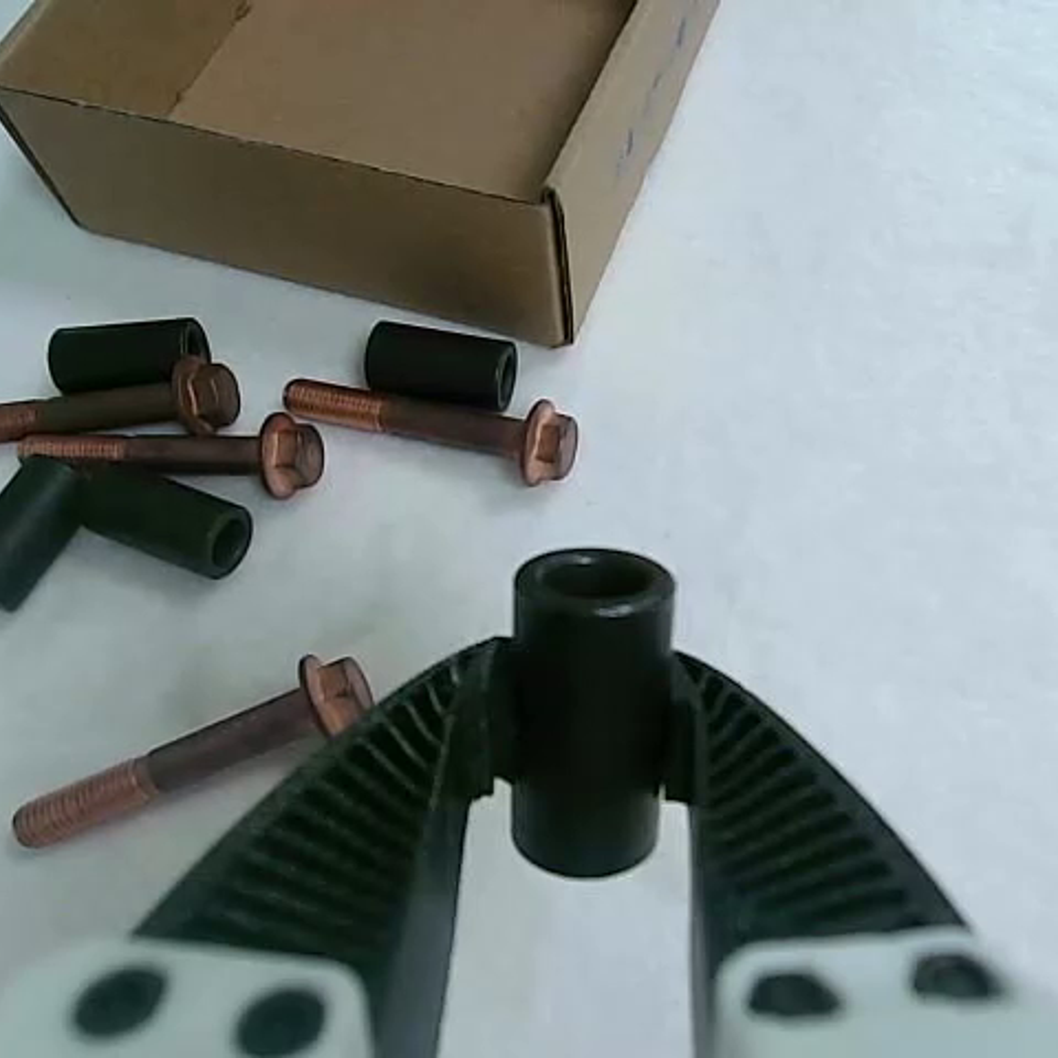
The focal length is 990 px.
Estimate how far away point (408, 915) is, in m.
0.09
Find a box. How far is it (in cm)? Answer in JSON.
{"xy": [430, 155], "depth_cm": 29.0}
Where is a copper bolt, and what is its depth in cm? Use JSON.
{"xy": [199, 397], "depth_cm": 24.0}
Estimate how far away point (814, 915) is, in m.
0.09
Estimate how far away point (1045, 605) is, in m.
0.22
